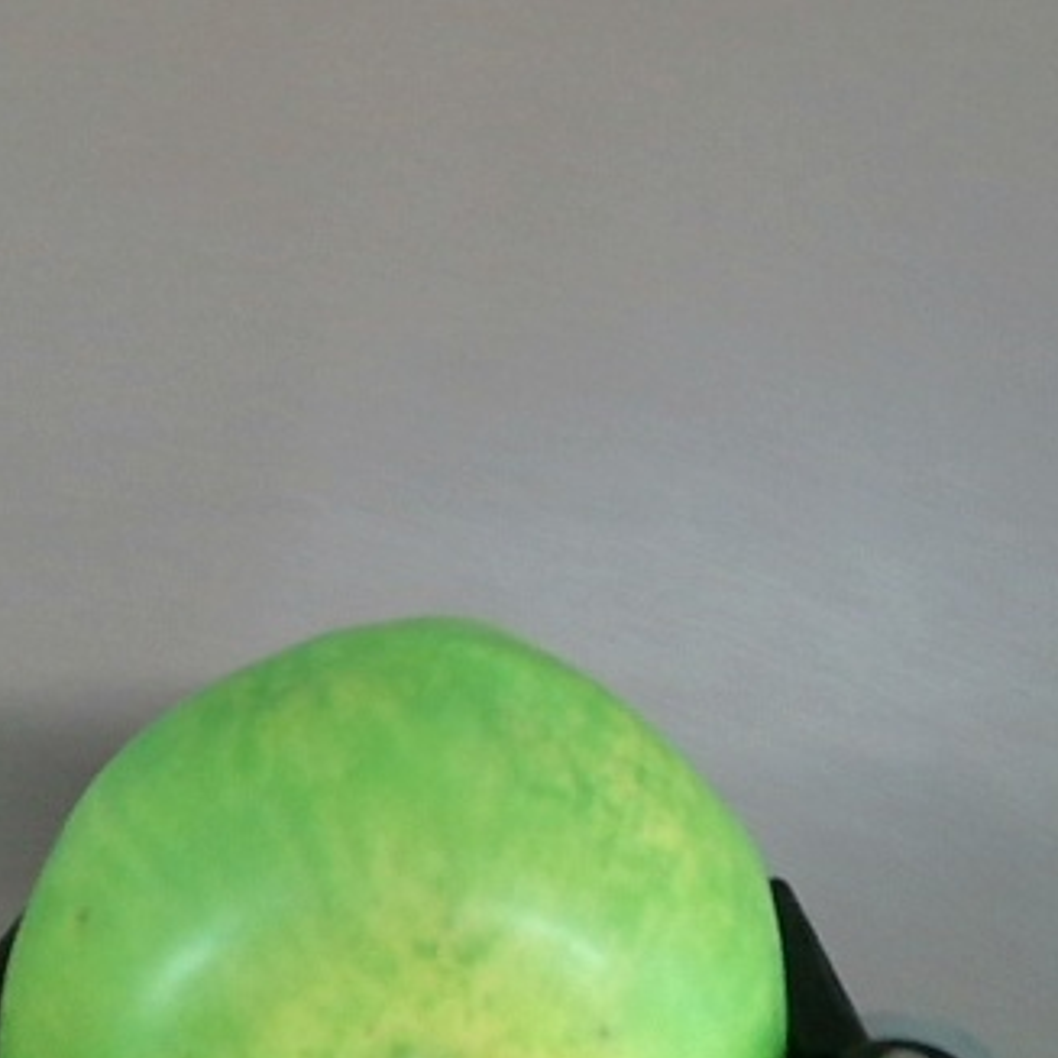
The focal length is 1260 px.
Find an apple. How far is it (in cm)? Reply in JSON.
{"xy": [399, 946], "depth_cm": 10.0}
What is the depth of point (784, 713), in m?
0.262
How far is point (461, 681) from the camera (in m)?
0.117
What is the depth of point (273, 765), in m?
0.108
